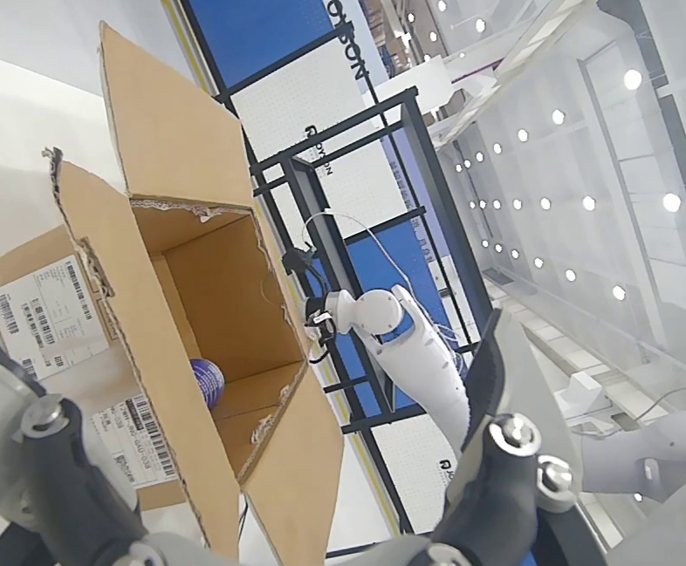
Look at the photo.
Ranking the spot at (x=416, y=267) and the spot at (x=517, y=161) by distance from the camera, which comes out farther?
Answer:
spot at (x=517, y=161)
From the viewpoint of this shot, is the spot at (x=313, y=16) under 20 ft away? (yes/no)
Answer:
yes
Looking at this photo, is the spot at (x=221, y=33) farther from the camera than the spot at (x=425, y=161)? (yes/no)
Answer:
yes
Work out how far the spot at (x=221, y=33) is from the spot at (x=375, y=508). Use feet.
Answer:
13.0
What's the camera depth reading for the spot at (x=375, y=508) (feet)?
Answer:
11.1
